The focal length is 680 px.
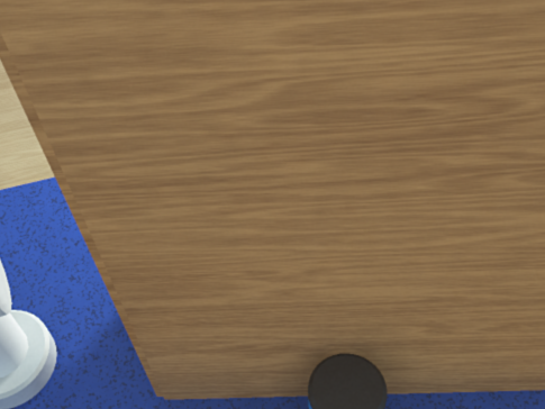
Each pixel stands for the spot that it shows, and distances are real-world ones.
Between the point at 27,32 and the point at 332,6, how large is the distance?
0.165 meters

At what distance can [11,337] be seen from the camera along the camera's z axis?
732mm

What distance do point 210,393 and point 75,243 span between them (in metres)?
0.291

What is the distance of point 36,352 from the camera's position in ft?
2.526

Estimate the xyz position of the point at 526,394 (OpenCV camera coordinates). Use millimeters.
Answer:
(272, 204, 749)

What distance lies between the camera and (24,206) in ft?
3.110

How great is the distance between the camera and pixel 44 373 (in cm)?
76.9

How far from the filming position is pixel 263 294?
1.927 feet

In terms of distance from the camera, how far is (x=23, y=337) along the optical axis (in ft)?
2.503

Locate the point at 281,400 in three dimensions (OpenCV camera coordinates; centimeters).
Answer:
(1.0, 21.5, 75.8)

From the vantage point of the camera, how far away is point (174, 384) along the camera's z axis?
733 mm

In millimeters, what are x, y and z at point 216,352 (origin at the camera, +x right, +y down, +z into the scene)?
(-55, 145, 673)

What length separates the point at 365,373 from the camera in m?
0.656

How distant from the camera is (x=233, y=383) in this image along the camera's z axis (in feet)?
2.402

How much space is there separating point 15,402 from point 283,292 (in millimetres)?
372
